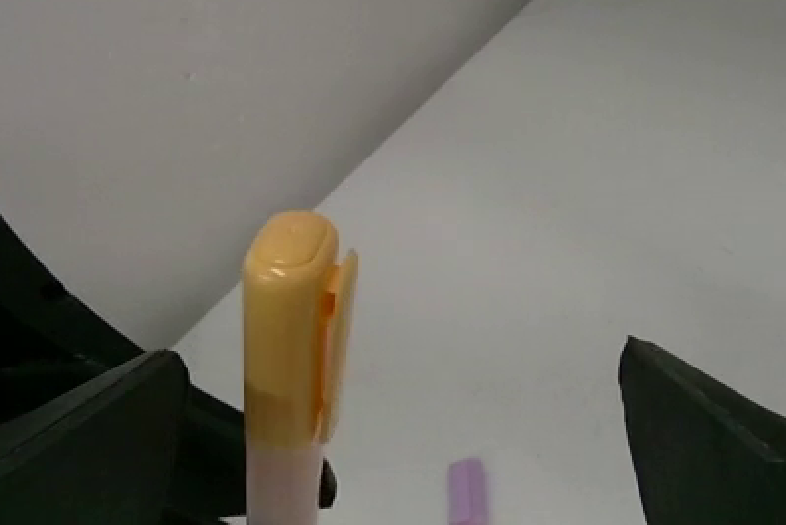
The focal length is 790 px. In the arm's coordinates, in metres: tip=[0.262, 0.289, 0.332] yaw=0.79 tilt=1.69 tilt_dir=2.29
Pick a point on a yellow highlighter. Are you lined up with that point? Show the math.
Yellow highlighter: pixel (295, 286)
Going straight down, the gripper lands at: (402, 362)
Offset right in the image ~ -0.005 m
Offset up in the image ~ -0.002 m
Image right, in the arm's axes = (cos(yaw), sin(yaw)) = (cos(0.79), sin(0.79)) = (0.704, 0.710)
Image up, in the arm's axes = (-sin(yaw), cos(yaw)) = (-0.710, 0.704)
Move = offset right * image right + offset up * image up = -0.005 * (0.704, 0.710) + (-0.002) * (-0.710, 0.704) = (-0.002, -0.005) m
New position = tip + move = (0.262, 0.289) + (-0.002, -0.005) = (0.260, 0.284) m
Length of the move = sqrt((-0.002)**2 + (-0.005)**2) = 0.005 m
Lined up (within 0.02 m)? 0.005 < 0.02, so yes
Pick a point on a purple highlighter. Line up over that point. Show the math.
Purple highlighter: pixel (468, 478)
Going straight down, the gripper lands at: (402, 362)
Offset right in the image ~ -0.126 m, after correcting for the viewing angle (in raw pixels, the point is right of the landing spot)
Offset up in the image ~ 0.175 m, after correcting for the viewing angle (in raw pixels, the point is below the landing spot)
Image right, in the arm's axes = (cos(yaw), sin(yaw)) = (cos(0.79), sin(0.79)) = (0.704, 0.710)
Image up, in the arm's axes = (-sin(yaw), cos(yaw)) = (-0.710, 0.704)
Move = offset right * image right + offset up * image up = -0.126 * (0.704, 0.710) + 0.175 * (-0.710, 0.704) = (-0.213, 0.034) m
New position = tip + move = (0.262, 0.289) + (-0.213, 0.034) = (0.049, 0.323) m
Length of the move = sqrt((-0.213)**2 + 0.034**2) = 0.216 m
Already lined up (within 0.02 m)? 0.216 >= 0.02, so no
